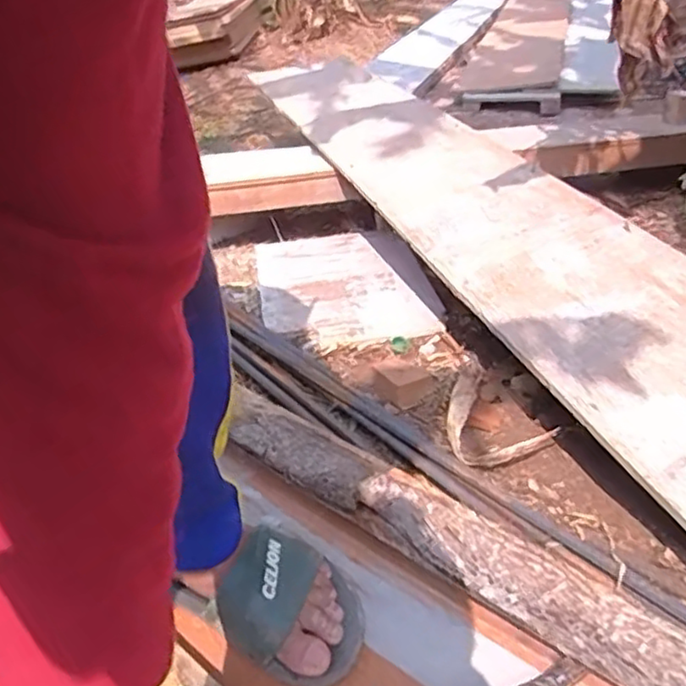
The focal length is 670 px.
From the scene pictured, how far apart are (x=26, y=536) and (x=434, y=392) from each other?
0.71 metres

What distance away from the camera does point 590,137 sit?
56.38 inches

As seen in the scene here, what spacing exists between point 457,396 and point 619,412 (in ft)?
0.75

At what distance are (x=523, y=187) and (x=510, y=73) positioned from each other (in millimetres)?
1346

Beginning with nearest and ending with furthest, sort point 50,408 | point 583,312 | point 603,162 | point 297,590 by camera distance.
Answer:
point 50,408 < point 297,590 < point 583,312 < point 603,162

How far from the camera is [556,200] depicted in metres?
1.07

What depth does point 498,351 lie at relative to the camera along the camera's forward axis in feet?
3.40

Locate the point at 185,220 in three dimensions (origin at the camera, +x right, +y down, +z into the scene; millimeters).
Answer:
(-60, -48, 251)

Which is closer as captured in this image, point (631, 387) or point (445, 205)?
point (631, 387)

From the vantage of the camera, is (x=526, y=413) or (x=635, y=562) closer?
(x=635, y=562)

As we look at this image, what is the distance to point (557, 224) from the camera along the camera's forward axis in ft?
3.32

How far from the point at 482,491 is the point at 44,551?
21.85 inches

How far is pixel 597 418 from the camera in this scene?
27.35 inches

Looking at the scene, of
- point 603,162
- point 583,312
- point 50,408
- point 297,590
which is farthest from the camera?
point 603,162

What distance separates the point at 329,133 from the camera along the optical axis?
55.82 inches

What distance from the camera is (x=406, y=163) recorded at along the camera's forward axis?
1.28 meters

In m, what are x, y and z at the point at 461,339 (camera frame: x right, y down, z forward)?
(0.192, -0.011, 1.075)

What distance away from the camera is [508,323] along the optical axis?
838 mm

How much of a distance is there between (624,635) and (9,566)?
17.87 inches

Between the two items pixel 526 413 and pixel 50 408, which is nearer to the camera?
pixel 50 408

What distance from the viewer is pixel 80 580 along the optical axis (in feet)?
0.84

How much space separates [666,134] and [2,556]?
1.60m

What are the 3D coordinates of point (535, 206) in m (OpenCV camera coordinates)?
(0.312, -0.226, 1.065)
